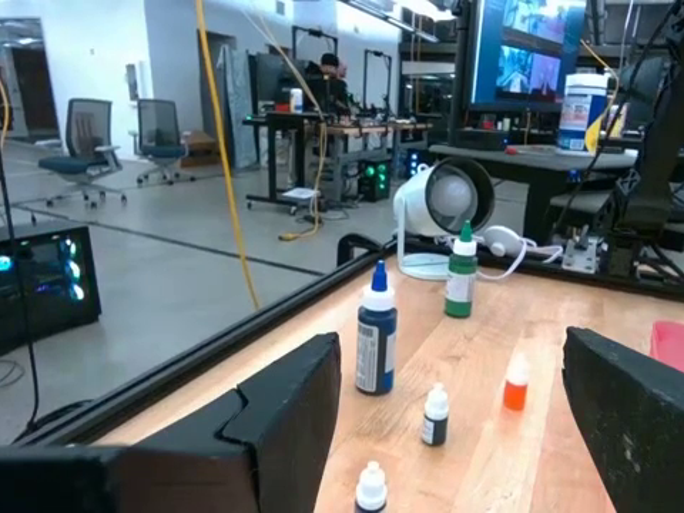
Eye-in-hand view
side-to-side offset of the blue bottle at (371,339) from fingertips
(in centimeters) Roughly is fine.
4 centimeters left.
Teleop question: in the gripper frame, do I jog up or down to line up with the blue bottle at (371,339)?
Down.
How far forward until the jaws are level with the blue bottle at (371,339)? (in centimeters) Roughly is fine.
24 centimeters.
